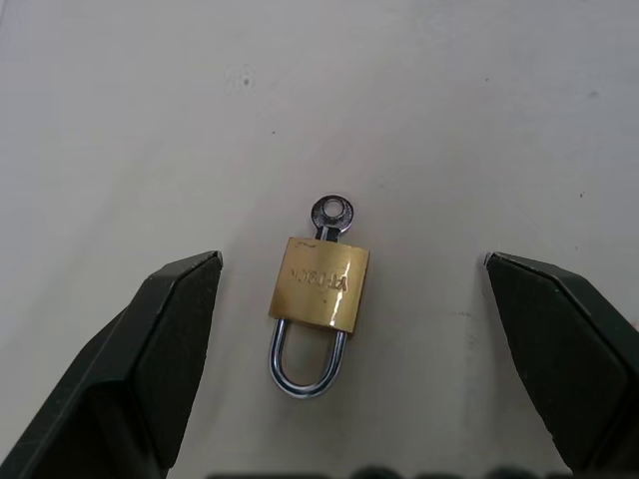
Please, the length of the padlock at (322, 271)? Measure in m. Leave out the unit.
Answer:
0.056
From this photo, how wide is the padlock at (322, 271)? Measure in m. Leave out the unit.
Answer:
0.022
